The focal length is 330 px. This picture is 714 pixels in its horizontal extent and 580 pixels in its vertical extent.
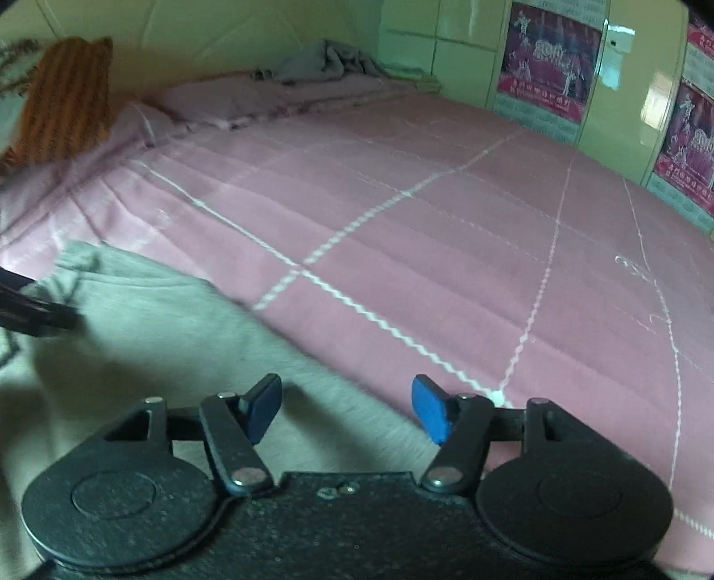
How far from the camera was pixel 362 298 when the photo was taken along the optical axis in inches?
10.69

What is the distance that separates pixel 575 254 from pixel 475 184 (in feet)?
0.579

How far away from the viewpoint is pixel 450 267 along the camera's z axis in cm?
30.4

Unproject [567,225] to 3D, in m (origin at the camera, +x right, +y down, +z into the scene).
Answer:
(0.304, -0.118, 0.397)

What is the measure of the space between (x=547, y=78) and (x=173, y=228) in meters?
1.480

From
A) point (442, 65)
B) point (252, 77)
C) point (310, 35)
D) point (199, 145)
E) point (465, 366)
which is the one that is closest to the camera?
point (465, 366)

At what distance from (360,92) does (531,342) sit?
0.804 m

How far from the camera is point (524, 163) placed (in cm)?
55.6

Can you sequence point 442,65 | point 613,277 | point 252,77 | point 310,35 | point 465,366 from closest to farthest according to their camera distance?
point 465,366 < point 613,277 < point 252,77 < point 310,35 < point 442,65

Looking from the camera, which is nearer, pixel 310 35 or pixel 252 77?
pixel 252 77

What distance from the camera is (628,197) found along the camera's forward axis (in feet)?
1.883

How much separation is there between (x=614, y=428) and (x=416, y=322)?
19.5 centimetres

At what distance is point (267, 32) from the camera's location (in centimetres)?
76.9

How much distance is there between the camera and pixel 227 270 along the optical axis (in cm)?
28.3

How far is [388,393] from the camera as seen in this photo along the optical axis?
21.4 centimetres

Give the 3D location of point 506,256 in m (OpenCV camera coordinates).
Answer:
(0.159, -0.055, 0.323)

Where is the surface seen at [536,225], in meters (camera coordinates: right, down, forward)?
(0.236, -0.108, 0.380)

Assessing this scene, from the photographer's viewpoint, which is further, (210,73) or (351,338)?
(210,73)

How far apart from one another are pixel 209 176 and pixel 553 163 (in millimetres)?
680

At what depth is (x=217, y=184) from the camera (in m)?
0.381

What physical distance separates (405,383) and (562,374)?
0.442 feet

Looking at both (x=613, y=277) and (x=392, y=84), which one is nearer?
(x=613, y=277)

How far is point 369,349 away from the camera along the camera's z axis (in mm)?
241
